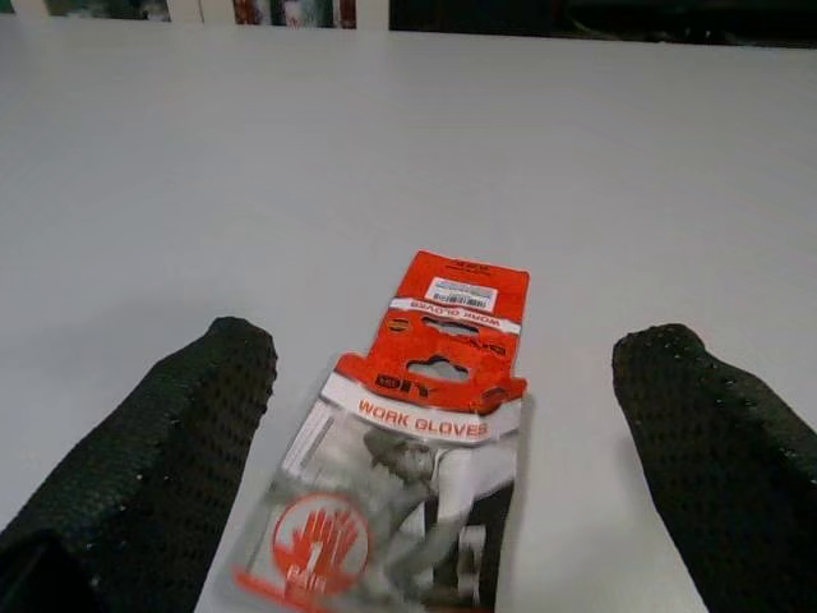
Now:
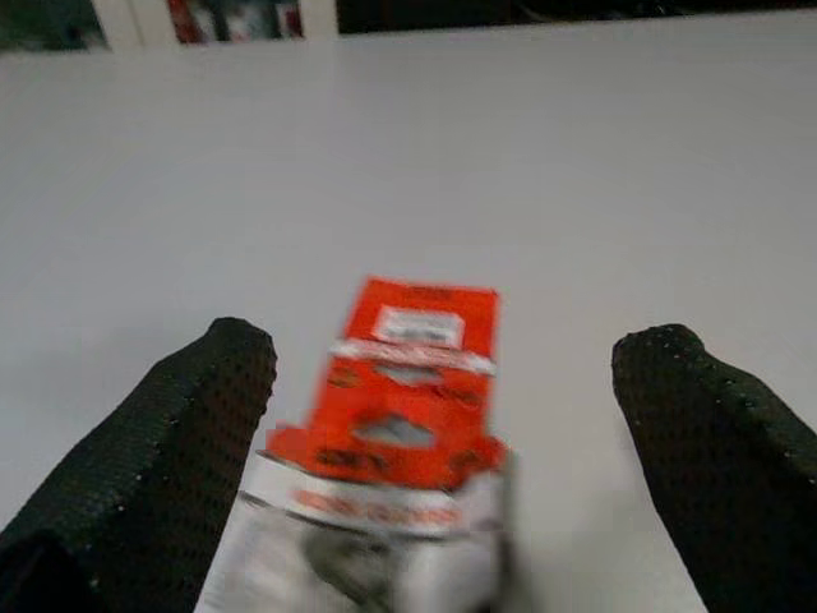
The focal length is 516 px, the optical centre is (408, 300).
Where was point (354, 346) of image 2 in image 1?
[408, 304]
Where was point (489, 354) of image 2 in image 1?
[517, 319]
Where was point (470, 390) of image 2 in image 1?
[500, 344]
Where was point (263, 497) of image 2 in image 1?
[336, 400]
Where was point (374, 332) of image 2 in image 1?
[424, 294]
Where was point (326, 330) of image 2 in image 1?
[383, 288]
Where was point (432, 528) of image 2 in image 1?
[465, 438]
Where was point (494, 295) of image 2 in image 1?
[525, 275]
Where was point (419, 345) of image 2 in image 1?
[461, 307]
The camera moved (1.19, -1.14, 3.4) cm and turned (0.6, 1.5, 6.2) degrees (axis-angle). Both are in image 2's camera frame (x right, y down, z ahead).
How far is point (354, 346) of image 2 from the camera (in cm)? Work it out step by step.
In image 1: (408, 304)
Lens distortion: small
Corrected for the turn = (408, 304) rotated by (-0.6, -1.5, -6.2) degrees = (395, 310)
Disparity in x = 395 - 354 = 41 px
Pixels from centre = 395 - 408 = -13 px
Depth = (focal length * move right - pixels from centre * move ahead) / disparity = (516 * 1.19 - (-13) * 3.4) / 41 = (614.04 - (-44.2)) / 41 = 658.24 / 41 = 16.1 cm
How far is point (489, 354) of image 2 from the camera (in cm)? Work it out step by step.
In image 1: (517, 319)
Lens distortion: small
Corrected for the turn = (517, 319) rotated by (-0.6, -1.5, -6.2) degrees = (505, 313)
Disparity in y = 313 - 354 = -41 px
Pixels from centre = 313 - 300 = 13 px
Depth = (focal length * move down - pixels from centre * move ahead) / disparity = (516 * (-1.14) - 13 * 3.4) / (-41) = (-588.24 - 44.2) / (-41) = -632.44 / (-41) = 15.4 cm
